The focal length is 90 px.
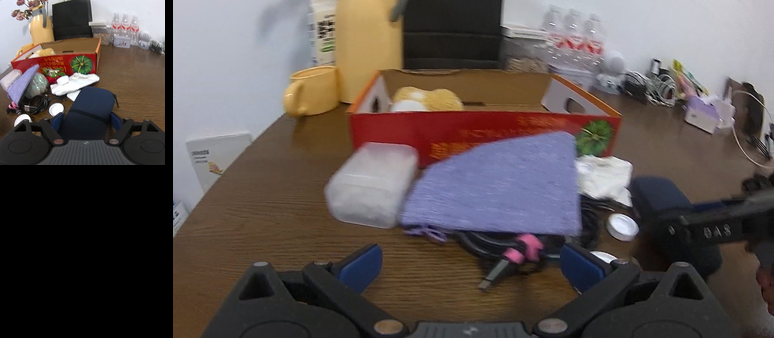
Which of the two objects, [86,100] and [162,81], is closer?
[86,100]

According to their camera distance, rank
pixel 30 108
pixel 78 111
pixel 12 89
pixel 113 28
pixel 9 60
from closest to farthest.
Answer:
1. pixel 78 111
2. pixel 30 108
3. pixel 12 89
4. pixel 113 28
5. pixel 9 60

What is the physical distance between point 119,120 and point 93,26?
53.0 centimetres

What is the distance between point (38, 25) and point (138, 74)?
553 millimetres

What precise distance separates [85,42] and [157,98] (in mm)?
376

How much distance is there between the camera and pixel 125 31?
50.8 cm

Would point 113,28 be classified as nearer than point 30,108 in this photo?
No

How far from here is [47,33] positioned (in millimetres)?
481

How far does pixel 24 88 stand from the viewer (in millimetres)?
169

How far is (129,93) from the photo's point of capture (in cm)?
20.4

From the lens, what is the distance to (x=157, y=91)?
19.6 centimetres

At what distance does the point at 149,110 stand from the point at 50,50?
1.333 feet

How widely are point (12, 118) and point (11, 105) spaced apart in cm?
3.1

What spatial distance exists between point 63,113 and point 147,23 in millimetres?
749

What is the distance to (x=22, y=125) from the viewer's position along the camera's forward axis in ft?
0.228

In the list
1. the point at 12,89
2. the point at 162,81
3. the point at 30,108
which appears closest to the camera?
the point at 30,108

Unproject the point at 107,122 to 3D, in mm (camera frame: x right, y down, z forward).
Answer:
(36, 56, 122)

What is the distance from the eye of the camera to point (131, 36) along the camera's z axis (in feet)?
1.702

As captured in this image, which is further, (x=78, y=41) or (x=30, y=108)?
(x=78, y=41)

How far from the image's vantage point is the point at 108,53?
0.415 meters

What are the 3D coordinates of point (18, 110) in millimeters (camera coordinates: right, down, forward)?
(-139, 55, 162)

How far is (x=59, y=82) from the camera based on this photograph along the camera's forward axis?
0.220m

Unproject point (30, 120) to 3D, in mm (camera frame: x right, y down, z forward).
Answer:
(-100, 69, 149)
